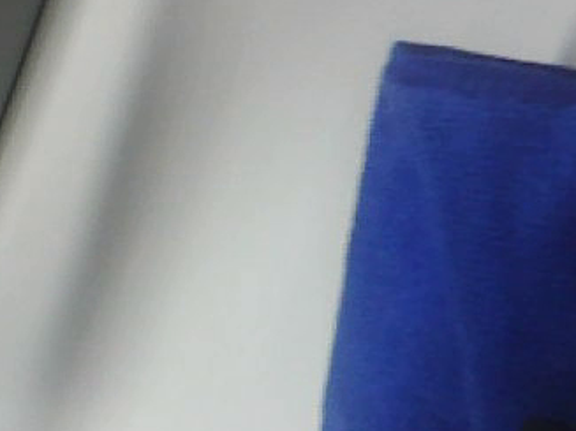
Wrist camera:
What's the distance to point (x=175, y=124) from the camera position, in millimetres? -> 292 mm.
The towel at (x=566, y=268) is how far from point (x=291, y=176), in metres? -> 0.126 m.
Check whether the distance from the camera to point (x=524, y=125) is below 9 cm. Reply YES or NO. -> NO.
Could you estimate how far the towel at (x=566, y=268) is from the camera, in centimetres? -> 13.6 cm.
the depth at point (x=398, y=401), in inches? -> 5.9 in.
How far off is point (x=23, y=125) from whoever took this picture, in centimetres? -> 36.1 cm.
